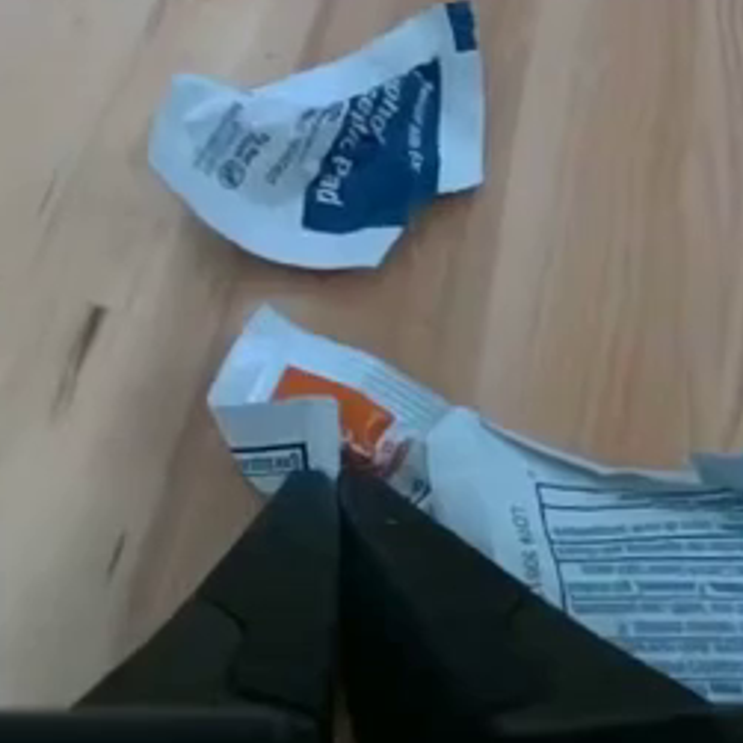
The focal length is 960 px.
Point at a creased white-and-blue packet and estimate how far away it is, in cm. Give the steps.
Position in the image: (321, 134)
Edges: (180, 199), (482, 113)
Span in pixels = √((482 - 180)² + (199 - 113)²) = 314 px
Real span ≈ 4.6 cm
Distance from the camera = focal length × real span / span in pixels = 960 × 4.6 / 314 = 14.1 cm
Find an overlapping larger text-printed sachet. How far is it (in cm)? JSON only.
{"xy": [714, 587], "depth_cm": 10.4}
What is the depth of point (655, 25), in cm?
15.5
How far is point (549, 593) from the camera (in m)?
0.103
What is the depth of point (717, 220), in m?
0.135
